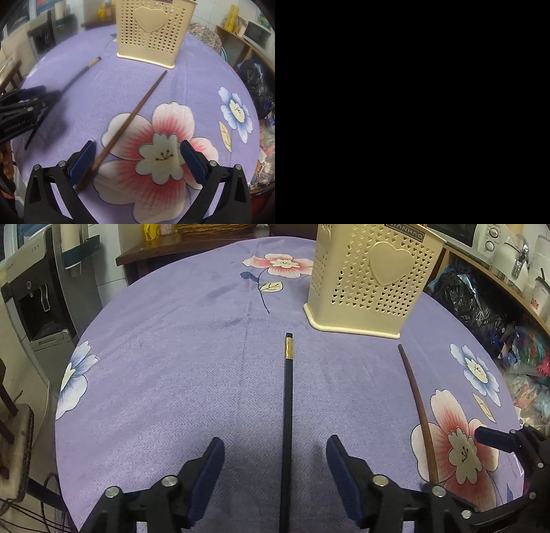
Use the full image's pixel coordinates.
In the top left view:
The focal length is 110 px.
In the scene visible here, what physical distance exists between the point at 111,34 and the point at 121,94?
31.1 centimetres

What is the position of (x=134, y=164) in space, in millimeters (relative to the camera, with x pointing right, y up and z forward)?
(-3, -58, 106)

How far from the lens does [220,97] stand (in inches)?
7.03

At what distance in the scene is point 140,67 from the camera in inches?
7.71

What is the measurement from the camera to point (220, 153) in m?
0.115

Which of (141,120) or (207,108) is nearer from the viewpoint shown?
(141,120)

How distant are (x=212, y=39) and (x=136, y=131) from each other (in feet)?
2.873

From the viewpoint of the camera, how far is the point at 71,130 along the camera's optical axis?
0.118 m

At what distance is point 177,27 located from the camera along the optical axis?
12.7 centimetres

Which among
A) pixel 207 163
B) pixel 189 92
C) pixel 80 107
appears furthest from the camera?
pixel 189 92

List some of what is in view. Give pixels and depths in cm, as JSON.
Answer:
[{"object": "brown wooden chopstick", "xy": [135, 112], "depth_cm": 14.1}, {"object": "black chopstick", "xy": [69, 86], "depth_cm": 15.8}, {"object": "holder", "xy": [151, 31], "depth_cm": 14.7}]

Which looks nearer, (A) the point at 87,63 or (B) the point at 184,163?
(B) the point at 184,163

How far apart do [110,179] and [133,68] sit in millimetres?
186

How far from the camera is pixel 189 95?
16.9 centimetres

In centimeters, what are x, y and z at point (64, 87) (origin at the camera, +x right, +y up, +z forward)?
(-13.4, 4.3, 15.5)

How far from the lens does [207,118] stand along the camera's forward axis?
5.77 inches

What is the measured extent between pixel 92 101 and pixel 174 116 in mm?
121

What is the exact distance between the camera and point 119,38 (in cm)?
17.5
